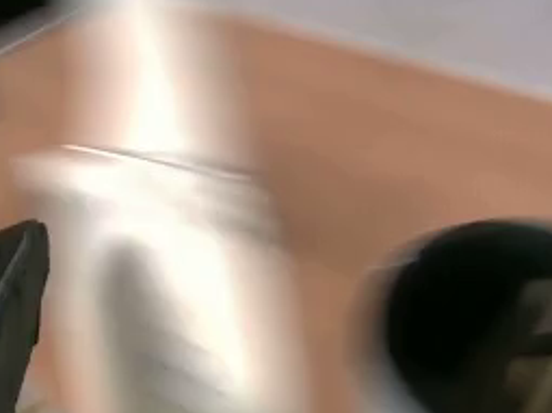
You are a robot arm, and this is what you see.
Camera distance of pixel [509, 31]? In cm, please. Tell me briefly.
79.4 cm or so.
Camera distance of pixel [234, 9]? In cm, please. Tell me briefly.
106.6 cm or so.
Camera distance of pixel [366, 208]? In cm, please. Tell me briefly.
71.4 cm or so.
